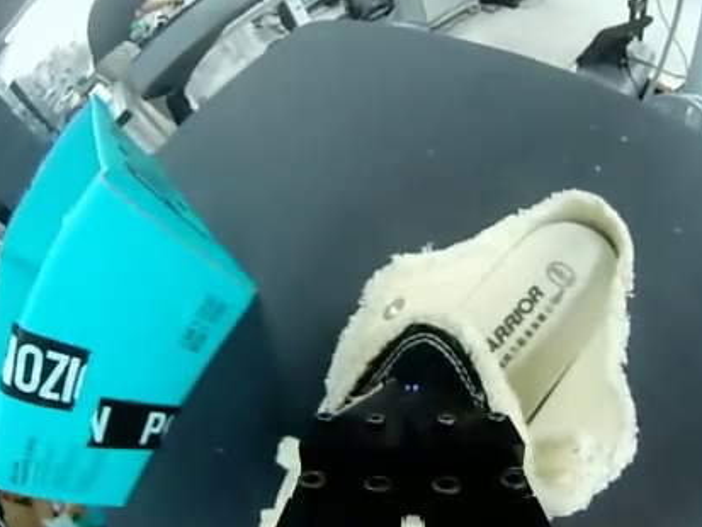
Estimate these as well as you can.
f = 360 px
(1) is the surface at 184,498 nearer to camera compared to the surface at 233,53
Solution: Yes.
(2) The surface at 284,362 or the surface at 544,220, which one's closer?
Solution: The surface at 544,220.
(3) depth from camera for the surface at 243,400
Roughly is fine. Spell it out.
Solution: Twenty-five centimetres.
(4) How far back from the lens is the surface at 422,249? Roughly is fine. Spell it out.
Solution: Twenty-four centimetres.
